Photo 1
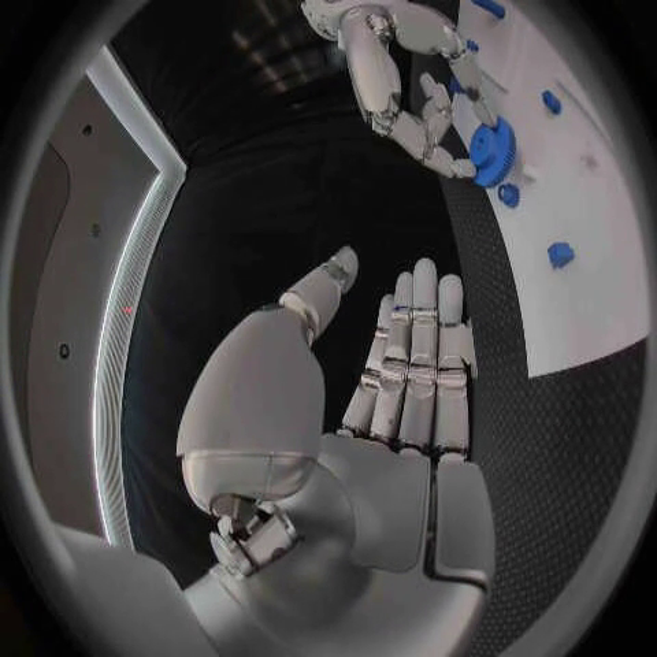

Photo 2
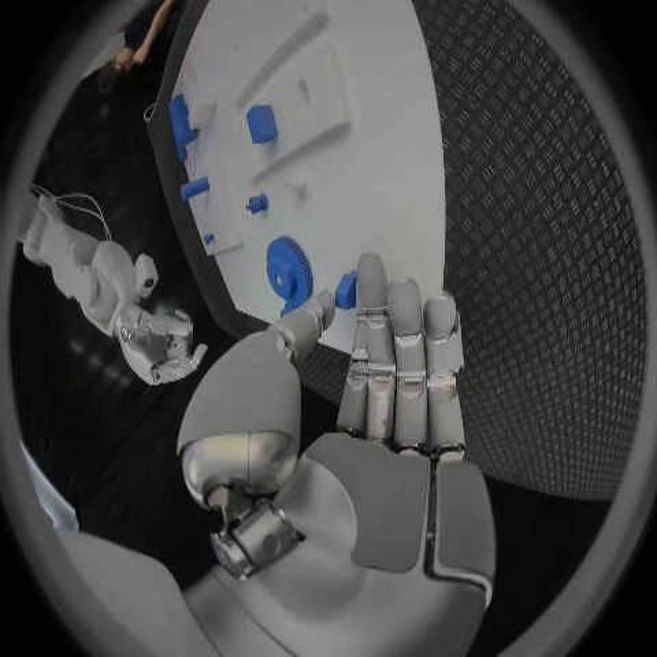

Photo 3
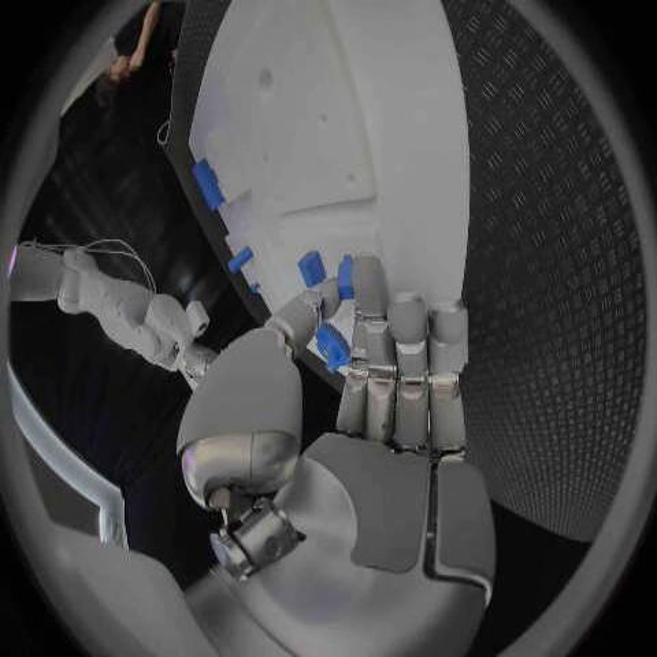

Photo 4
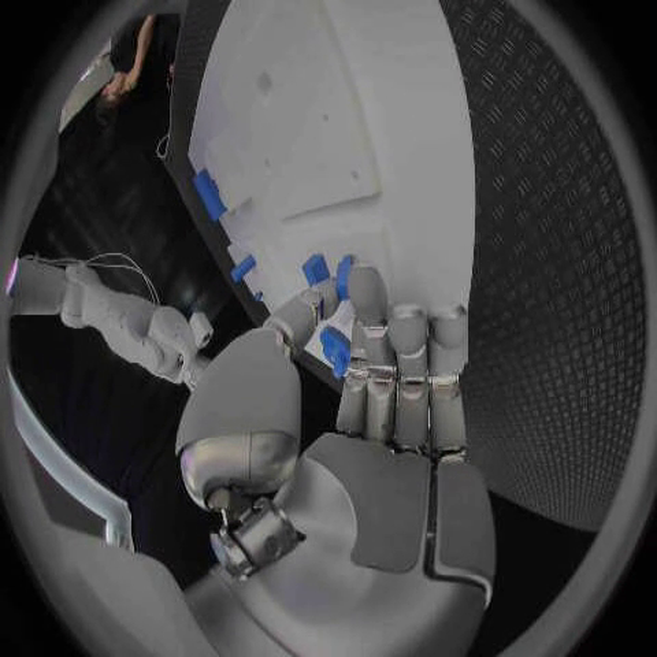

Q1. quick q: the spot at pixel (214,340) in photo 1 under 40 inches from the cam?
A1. yes

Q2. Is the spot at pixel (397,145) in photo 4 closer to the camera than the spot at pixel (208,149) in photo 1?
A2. yes

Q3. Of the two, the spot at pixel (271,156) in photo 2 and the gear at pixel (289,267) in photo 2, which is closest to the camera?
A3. the spot at pixel (271,156) in photo 2

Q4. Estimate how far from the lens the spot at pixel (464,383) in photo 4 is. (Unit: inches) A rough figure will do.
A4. approximately 5 inches

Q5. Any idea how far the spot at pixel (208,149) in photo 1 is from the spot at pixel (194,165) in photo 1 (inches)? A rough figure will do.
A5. approximately 7 inches

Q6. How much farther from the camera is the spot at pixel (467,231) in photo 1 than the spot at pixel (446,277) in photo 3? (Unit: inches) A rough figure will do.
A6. 6 inches

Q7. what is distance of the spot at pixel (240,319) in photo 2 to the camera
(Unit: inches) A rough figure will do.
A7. approximately 16 inches

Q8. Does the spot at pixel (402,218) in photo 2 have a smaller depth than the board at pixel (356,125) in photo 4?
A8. no

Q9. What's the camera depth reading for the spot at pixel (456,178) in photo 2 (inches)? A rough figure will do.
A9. approximately 3 inches

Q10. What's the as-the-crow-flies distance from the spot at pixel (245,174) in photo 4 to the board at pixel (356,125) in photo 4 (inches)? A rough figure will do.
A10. approximately 5 inches

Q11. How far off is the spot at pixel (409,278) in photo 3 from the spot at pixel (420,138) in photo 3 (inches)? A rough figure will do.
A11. approximately 3 inches

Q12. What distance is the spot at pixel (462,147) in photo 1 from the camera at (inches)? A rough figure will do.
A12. approximately 9 inches

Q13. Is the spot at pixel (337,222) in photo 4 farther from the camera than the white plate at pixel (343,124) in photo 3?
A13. yes

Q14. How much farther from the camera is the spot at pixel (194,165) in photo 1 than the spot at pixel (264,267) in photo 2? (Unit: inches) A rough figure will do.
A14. 33 inches

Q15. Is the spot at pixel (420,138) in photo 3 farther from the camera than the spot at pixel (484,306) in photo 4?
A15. no

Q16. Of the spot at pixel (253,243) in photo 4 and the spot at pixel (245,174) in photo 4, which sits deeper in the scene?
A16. the spot at pixel (253,243) in photo 4

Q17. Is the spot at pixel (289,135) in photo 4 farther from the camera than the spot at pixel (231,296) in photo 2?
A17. no

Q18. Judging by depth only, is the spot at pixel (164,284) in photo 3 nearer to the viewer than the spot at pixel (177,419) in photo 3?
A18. yes

